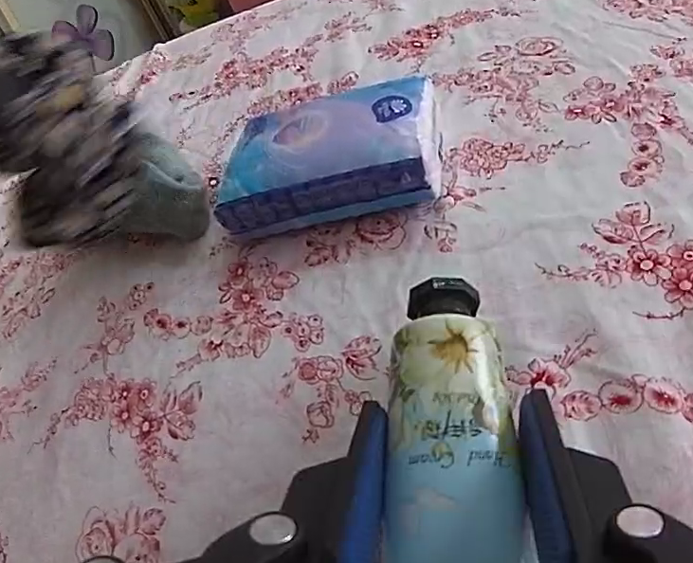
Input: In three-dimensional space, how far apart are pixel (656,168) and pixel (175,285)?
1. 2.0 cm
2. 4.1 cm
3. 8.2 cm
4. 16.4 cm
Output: 4
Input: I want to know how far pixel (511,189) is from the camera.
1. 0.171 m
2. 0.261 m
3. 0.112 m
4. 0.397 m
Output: 1
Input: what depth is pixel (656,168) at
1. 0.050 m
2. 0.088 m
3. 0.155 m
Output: 3
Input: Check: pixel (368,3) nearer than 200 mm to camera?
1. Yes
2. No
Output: 2
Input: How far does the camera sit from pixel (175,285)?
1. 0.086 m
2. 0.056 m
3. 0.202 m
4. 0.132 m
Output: 3
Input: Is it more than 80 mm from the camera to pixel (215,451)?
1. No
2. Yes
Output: 2
